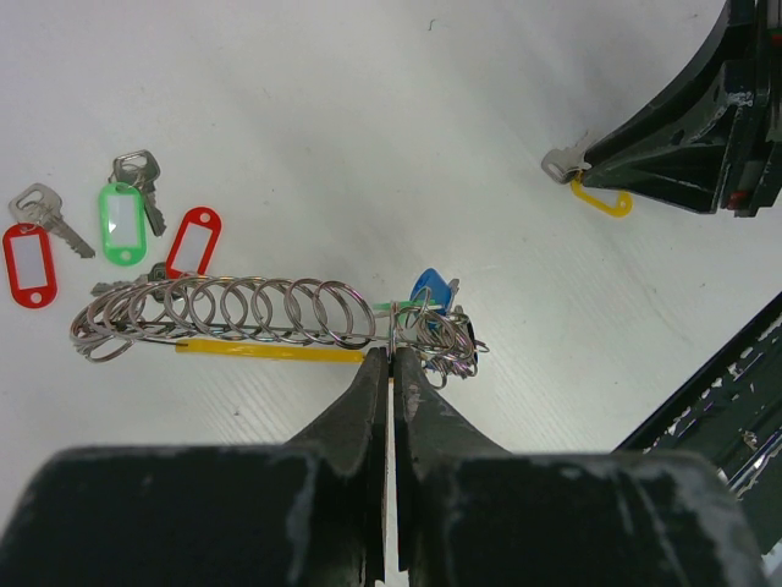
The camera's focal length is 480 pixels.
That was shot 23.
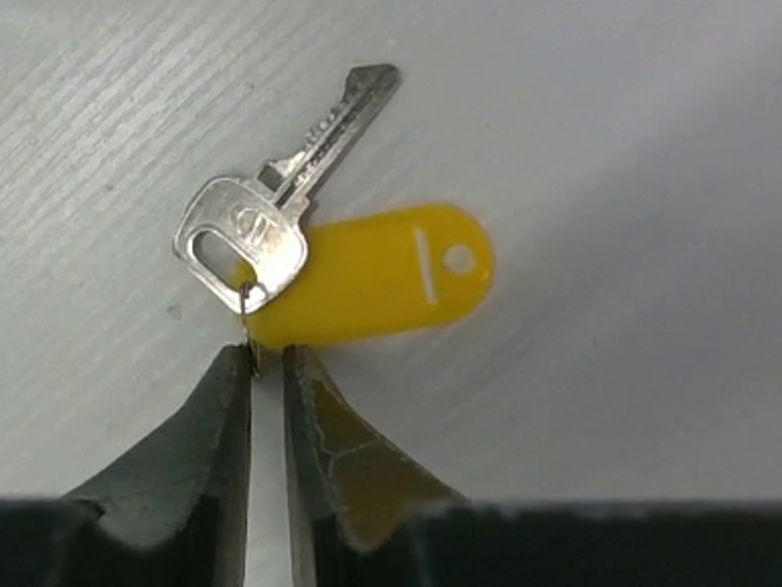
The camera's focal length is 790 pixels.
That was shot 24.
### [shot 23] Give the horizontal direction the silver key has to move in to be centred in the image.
right

